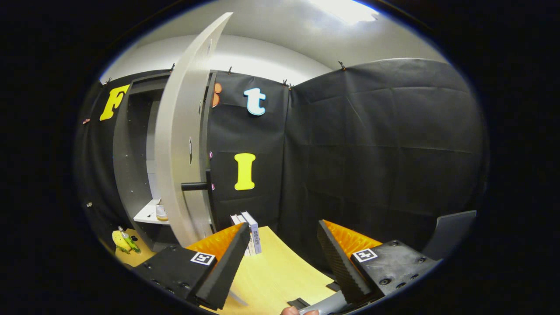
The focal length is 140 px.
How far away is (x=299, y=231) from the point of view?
41.52 inches

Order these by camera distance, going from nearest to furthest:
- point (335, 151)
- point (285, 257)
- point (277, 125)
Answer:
point (285, 257)
point (335, 151)
point (277, 125)

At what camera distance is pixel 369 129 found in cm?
63.4

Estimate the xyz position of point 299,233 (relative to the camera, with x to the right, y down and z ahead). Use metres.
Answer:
(0.130, 0.671, 1.058)

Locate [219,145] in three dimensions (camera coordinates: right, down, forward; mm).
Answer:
(-411, -131, 852)

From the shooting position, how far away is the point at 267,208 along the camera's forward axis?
1.110 meters

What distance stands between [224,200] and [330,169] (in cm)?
74.1

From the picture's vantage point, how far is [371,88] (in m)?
0.572

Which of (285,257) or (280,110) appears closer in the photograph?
(285,257)

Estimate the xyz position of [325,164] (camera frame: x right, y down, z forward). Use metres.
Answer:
(0.269, 0.008, 0.884)

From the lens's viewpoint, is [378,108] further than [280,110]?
No

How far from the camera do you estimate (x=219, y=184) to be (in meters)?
0.876

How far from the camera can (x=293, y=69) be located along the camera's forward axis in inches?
45.58

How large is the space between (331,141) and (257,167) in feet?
1.818

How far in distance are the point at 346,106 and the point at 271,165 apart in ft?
2.356

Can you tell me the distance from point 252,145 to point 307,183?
19.63 inches

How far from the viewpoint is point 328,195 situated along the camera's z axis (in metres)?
0.867

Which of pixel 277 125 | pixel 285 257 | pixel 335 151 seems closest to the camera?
pixel 285 257

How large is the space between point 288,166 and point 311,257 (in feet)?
3.024

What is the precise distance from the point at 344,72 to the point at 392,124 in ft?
1.613

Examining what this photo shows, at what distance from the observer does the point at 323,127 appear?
883mm

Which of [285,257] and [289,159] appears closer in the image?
[285,257]

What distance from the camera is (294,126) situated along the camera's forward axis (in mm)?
1088
